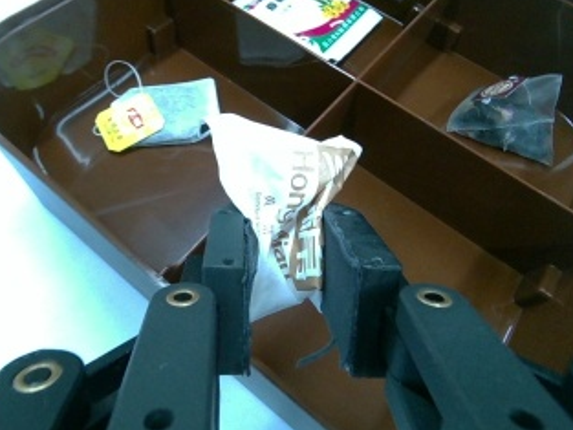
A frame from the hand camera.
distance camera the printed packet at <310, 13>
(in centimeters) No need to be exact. 26 cm
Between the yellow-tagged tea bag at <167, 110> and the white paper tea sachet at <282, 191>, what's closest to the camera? The white paper tea sachet
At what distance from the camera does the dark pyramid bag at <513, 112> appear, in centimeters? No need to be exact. 22 cm
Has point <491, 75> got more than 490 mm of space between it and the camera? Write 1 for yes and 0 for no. 0
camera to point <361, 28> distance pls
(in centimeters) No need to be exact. 26 cm
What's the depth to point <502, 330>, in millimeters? 190 mm
